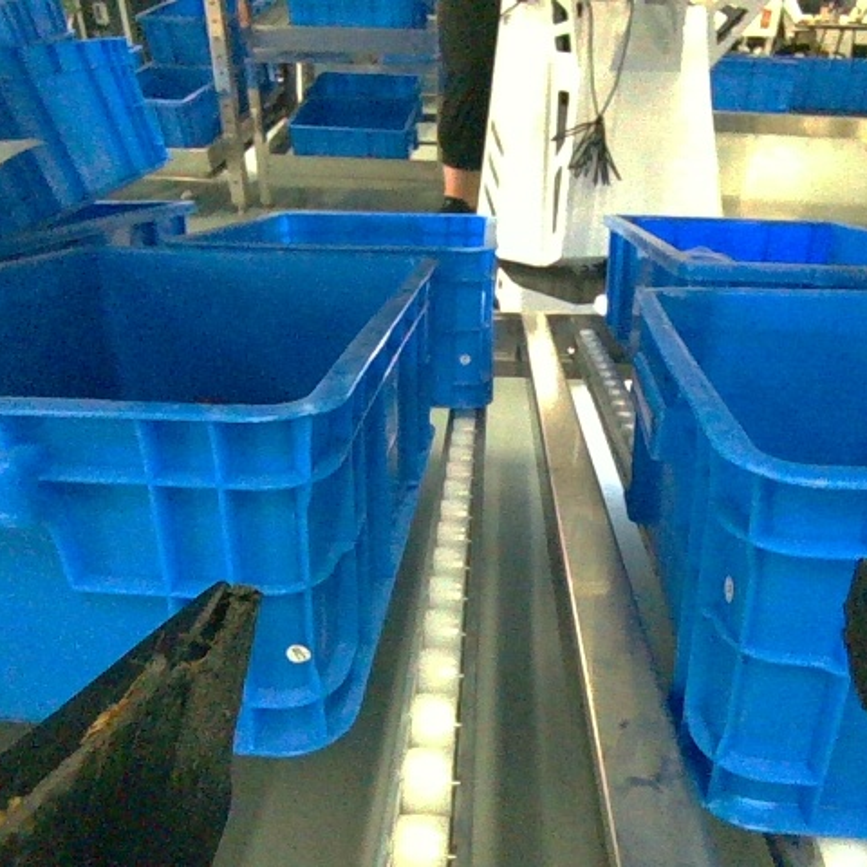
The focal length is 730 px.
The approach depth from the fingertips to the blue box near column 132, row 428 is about 5.8 inches.
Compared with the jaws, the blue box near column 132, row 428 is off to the left.
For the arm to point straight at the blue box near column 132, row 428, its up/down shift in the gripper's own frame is 2.2 inches down.
